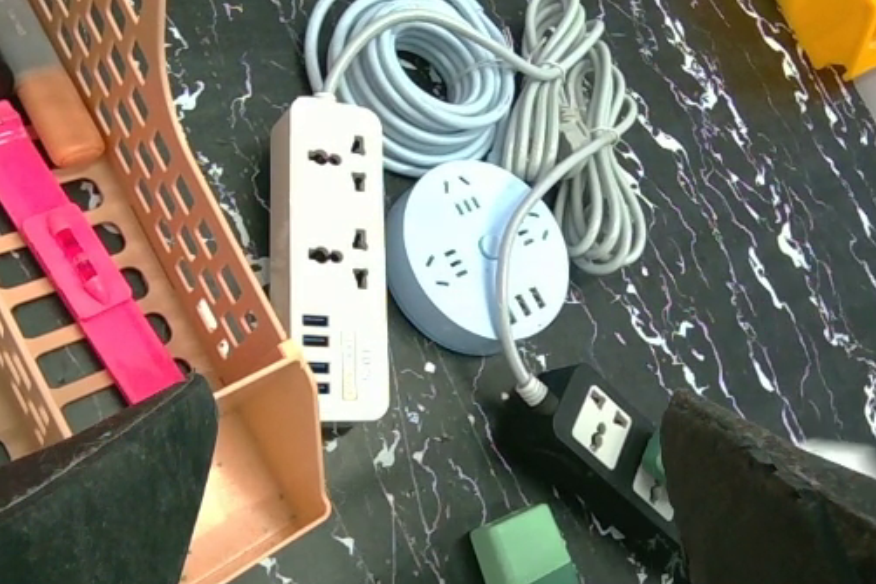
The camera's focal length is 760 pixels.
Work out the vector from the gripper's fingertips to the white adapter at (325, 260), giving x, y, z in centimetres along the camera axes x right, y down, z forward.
[-5.4, -4.2, 21.2]
